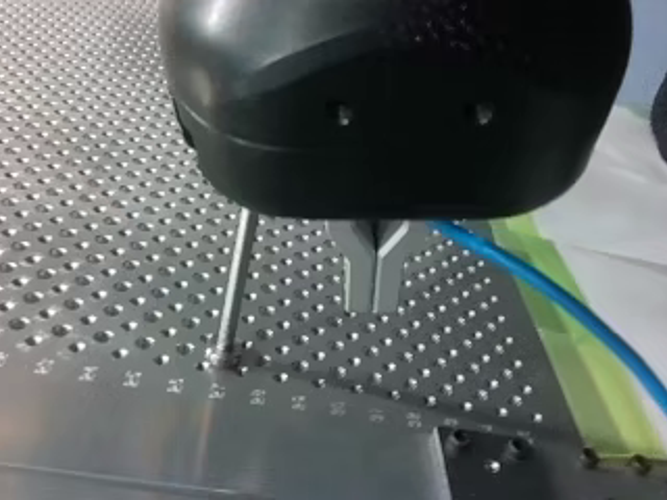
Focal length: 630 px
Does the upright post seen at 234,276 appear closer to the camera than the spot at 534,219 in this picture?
yes
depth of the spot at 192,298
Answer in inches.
about 14.0in
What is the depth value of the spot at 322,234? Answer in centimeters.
about 43.9cm
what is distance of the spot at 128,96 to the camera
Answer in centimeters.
about 53.8cm
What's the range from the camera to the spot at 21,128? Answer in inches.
about 18.0in
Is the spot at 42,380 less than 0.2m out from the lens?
no
